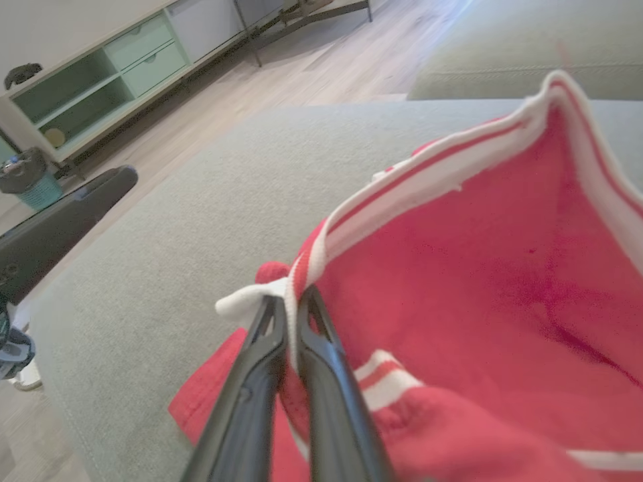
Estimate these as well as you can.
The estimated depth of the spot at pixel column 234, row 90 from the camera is 1.99 meters.
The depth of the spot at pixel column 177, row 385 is 0.22 meters.
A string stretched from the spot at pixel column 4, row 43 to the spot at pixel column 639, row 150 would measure 2.47 meters.
